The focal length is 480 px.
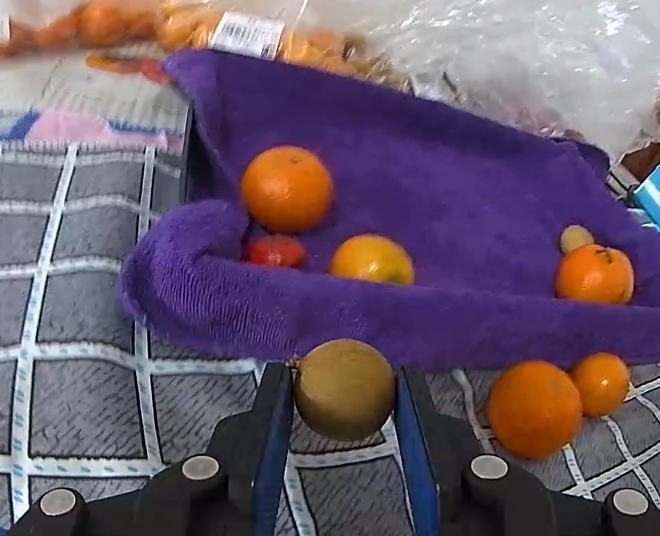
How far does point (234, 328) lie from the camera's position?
6.07 inches

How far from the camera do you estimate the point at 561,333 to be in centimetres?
19.9

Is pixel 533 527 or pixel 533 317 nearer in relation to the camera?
pixel 533 527

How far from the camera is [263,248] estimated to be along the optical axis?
0.578 feet

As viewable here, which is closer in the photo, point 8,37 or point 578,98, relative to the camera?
point 8,37

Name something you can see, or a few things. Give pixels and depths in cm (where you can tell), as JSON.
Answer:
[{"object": "small yellowish fruit", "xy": [576, 237]}, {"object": "purple towel-lined tray", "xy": [428, 332], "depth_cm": 17.4}, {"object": "small red fruit", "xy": [275, 251], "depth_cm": 17.6}, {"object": "brown-green kiwi", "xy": [345, 389], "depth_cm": 11.0}]

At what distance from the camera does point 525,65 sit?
14.26 inches

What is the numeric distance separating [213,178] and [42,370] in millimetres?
117

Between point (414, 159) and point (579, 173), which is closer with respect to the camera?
point (414, 159)

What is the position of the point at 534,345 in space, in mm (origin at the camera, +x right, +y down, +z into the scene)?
(91, 35, 196)

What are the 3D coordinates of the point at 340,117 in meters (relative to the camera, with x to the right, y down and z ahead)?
(0.007, -0.102, 0.312)

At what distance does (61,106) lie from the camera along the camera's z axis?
0.779ft

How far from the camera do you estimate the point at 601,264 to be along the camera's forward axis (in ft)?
0.777

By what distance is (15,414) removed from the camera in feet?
0.374

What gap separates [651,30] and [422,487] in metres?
0.407

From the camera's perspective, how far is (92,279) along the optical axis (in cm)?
15.7

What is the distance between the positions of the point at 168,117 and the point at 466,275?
0.197 m

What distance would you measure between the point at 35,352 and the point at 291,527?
0.316 ft
